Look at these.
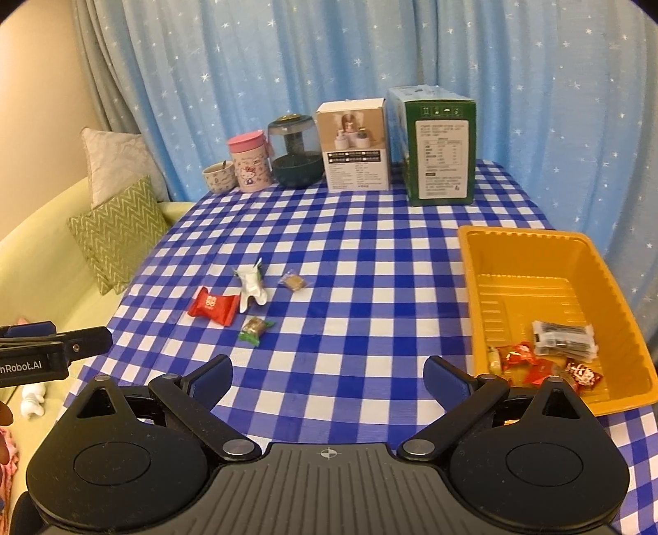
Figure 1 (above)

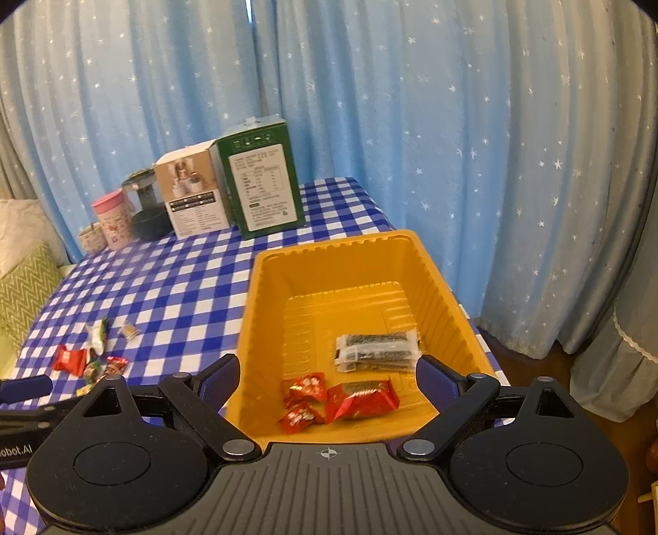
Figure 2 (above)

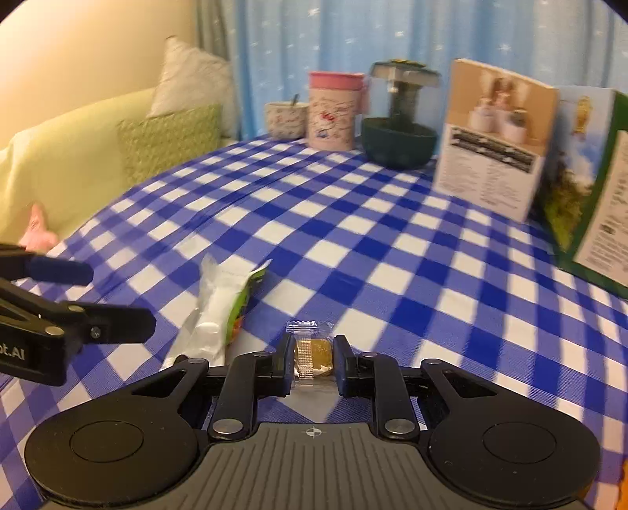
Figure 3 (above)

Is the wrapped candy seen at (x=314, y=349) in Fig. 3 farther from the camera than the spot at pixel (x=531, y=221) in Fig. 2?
No.
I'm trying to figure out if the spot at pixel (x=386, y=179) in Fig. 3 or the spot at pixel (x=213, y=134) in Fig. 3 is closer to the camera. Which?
The spot at pixel (x=386, y=179) in Fig. 3.
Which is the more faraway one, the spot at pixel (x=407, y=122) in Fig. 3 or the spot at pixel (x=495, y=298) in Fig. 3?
The spot at pixel (x=407, y=122) in Fig. 3.
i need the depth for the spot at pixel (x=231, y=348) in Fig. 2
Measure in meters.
0.362 m.
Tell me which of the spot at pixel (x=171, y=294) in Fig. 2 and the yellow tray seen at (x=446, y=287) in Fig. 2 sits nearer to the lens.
The yellow tray seen at (x=446, y=287) in Fig. 2.
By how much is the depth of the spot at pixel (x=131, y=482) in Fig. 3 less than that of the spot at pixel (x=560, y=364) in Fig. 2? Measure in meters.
0.973 m.
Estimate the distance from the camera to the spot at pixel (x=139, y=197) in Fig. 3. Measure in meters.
0.328 m.
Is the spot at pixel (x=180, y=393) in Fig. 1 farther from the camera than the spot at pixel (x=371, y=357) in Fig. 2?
No.
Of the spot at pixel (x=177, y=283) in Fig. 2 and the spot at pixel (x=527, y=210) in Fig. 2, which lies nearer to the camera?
The spot at pixel (x=177, y=283) in Fig. 2.
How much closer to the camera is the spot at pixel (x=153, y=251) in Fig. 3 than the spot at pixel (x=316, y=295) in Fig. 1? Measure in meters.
0.179 m.
